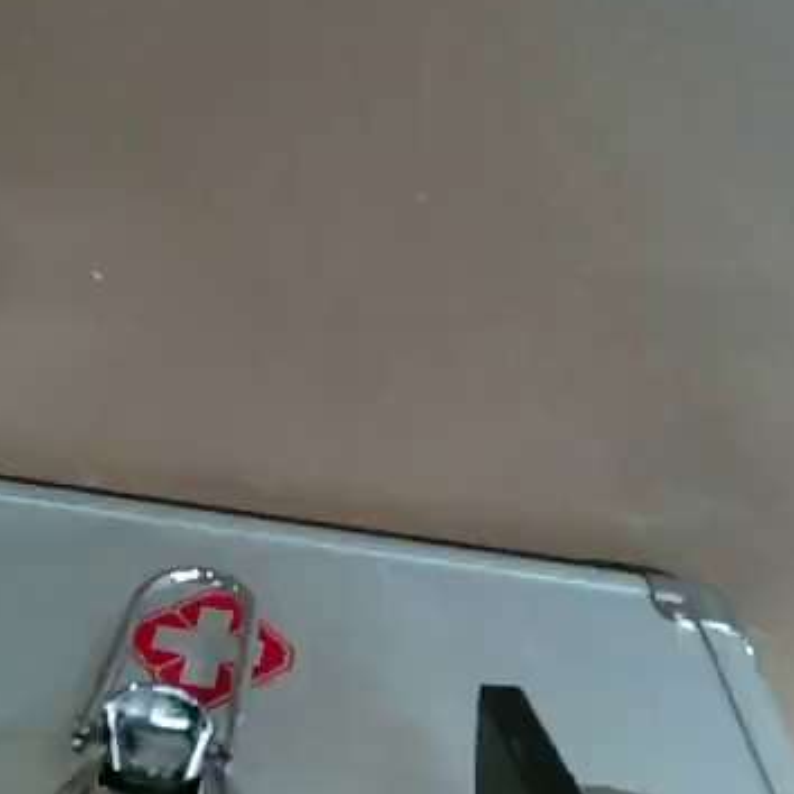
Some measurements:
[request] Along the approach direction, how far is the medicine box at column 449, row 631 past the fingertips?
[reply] approx. 1.5 inches
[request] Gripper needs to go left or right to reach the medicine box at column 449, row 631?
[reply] right
